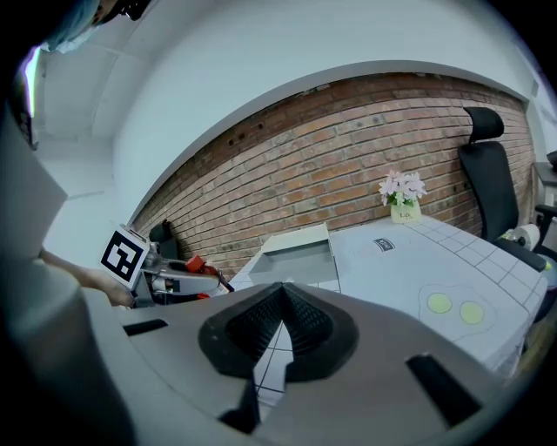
What's the camera's distance to the box at (299, 253)?
17.7 inches
Distance of the spot at (183, 216) from the lens?
36.4 inches
From the camera, how far is the spot at (244, 302)?
2.9 inches
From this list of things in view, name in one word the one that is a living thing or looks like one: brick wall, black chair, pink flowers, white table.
Flowers
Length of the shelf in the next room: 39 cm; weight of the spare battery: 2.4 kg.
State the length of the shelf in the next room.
The shelf in the next room is 39 cm long.
Camera distance of the spot at (229, 172)?
27.8 inches
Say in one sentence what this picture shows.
A wide-angle view from a gripper shows a white table with a shallow tray and a pot of pale pink flowers, in front of a brick wall.
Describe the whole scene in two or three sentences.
A grey gripper with a dark central part fills the bottom of a fisheye view over a white table marked with grid lines and two yellow-green circles. On the table are a shallow pale tray and a light-coloured pot of pink flowers, with a black chair to the right and another gripper-like device bearing a black-and-white square marker to the left. A brick wall runs along the back beneath a plain white upper wall.
